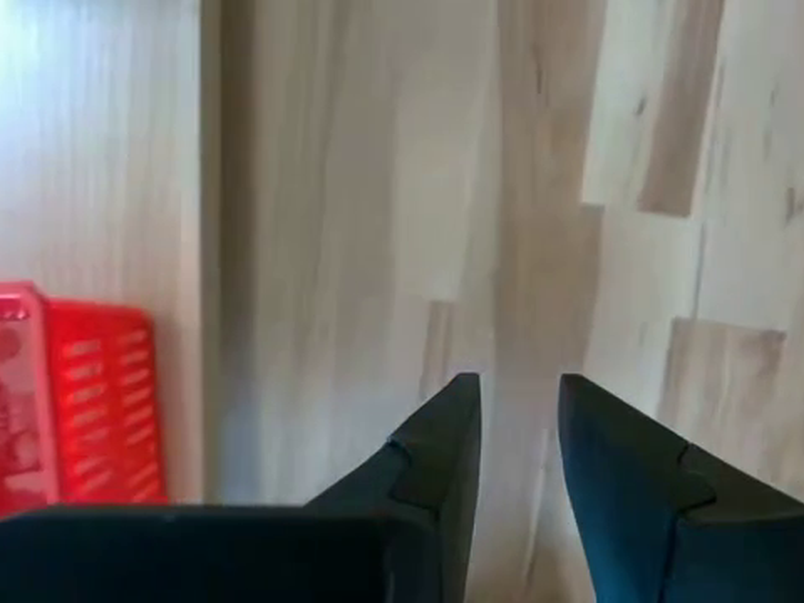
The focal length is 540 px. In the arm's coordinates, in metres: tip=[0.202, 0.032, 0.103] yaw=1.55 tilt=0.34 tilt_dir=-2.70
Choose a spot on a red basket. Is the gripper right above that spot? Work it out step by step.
Red basket: pixel (41, 402)
Going straight down, the gripper lands at: (549, 338)
Offset right in the picture ≈ -0.141 m
Offset up in the picture ≈ -0.010 m
Picture right, in the arm's axes = (cos(yaw), sin(yaw)) = (cos(1.55), sin(1.55)) = (0.021, 1.000)
Picture up, in the arm's axes = (-sin(yaw), cos(yaw)) = (-1.000, 0.021)
Move = offset right · picture right + offset up · picture up = -0.141 · (0.021, 1.000) + (-0.010) · (-1.000, 0.021) = (0.007, -0.141) m
New position = tip + move = (0.202, 0.032) + (0.007, -0.141) = (0.209, -0.109) m
Length of the move = √(0.007² + (-0.141)²) = 0.141 m
Lined up (within 0.02 m)? 0.141 ≥ 0.02, so no
